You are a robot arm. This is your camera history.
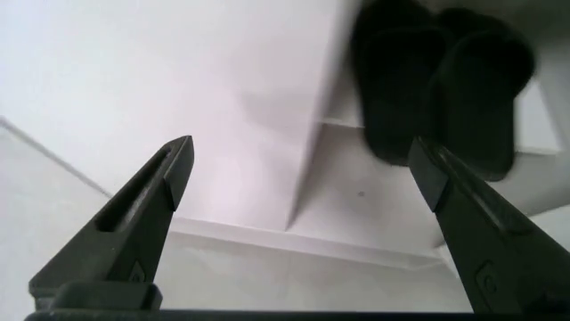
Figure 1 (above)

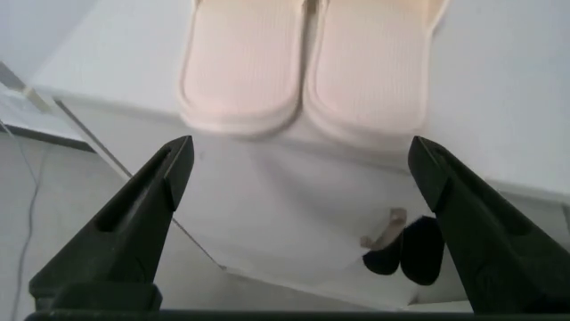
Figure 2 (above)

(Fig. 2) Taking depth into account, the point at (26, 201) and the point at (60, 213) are 12.0 cm apart.
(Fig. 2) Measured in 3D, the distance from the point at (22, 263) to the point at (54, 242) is 8.9 cm.
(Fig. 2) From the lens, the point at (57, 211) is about 85.2 cm away.
